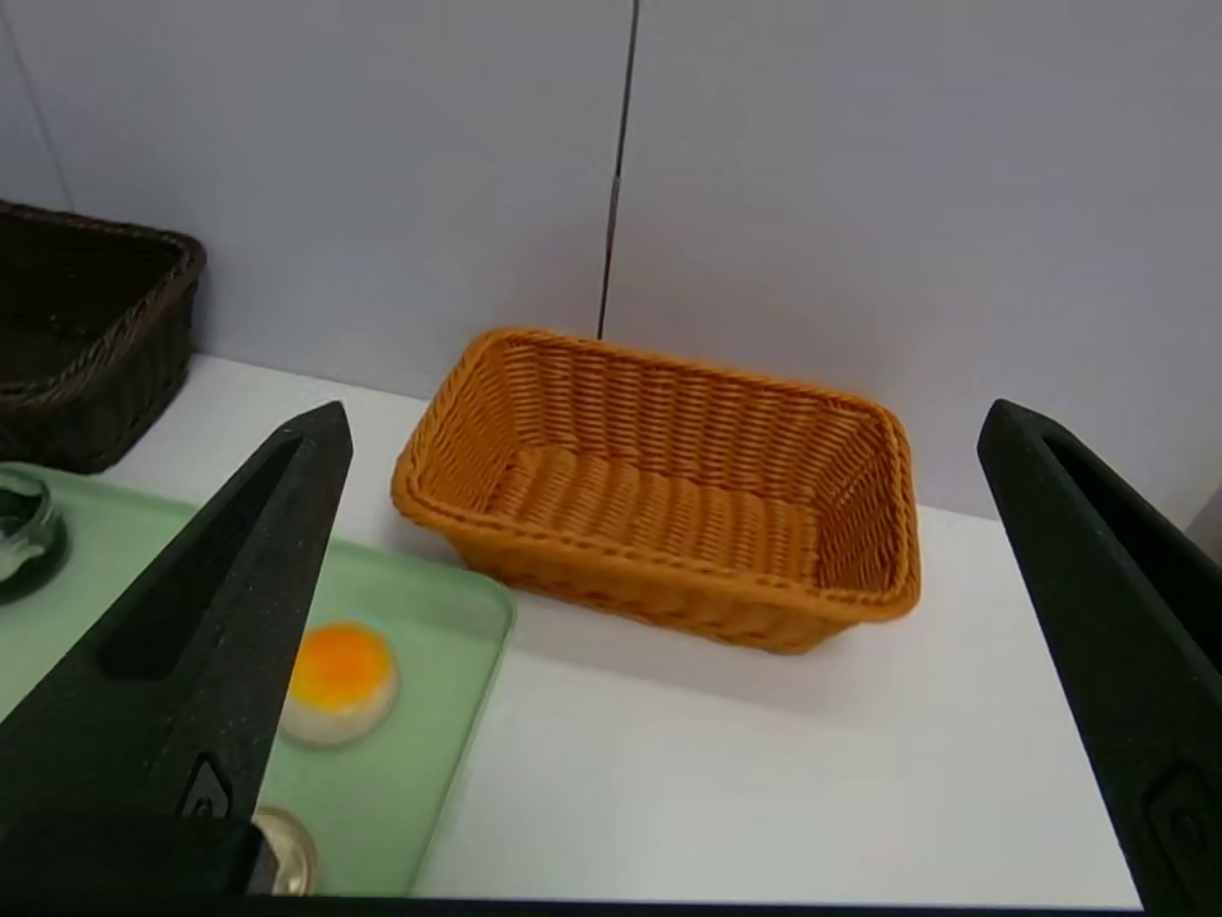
The longest side of the orange basket is approximately 288 millimetres.
The depth of the orange basket is 577 millimetres.
